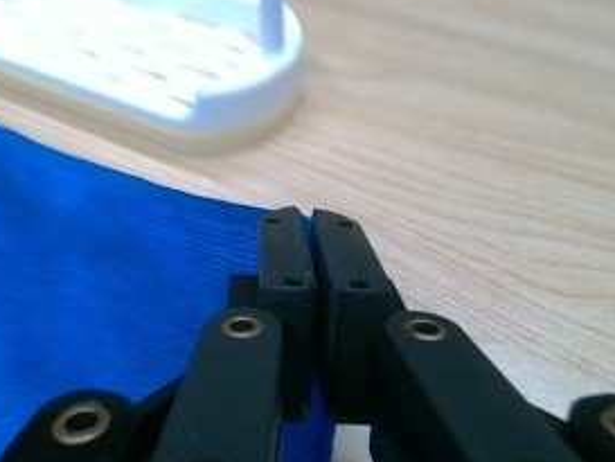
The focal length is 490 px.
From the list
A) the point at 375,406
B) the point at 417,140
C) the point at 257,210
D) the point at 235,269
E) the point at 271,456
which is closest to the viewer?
the point at 271,456

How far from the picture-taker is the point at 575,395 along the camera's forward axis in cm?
12.9

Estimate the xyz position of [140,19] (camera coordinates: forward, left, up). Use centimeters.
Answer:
(19.7, 6.9, 8.8)

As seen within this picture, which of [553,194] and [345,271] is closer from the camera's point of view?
[345,271]

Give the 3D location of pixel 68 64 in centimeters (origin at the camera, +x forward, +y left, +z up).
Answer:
(17.3, 8.8, 6.1)

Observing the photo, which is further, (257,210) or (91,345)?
(257,210)

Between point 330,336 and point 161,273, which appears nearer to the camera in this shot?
point 330,336

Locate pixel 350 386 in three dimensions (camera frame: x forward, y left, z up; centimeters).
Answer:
(8.1, -0.7, -2.5)

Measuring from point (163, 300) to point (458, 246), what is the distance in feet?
0.293

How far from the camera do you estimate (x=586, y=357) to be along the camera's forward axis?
135 millimetres

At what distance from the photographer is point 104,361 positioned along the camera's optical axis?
10.5cm

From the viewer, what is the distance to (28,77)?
0.179 meters

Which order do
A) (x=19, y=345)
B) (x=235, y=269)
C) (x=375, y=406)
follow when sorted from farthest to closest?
1. (x=235, y=269)
2. (x=19, y=345)
3. (x=375, y=406)

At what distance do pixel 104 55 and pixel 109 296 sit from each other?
0.353ft

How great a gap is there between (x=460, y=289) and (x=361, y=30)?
131 millimetres

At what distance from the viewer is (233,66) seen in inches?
7.08

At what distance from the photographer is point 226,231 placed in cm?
13.7

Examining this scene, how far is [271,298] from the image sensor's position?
7.9 cm

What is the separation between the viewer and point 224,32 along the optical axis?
0.192 m

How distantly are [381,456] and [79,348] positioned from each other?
0.072 m

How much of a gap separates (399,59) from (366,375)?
0.161 meters

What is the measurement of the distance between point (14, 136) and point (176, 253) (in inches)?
3.55

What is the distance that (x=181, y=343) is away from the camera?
110 millimetres
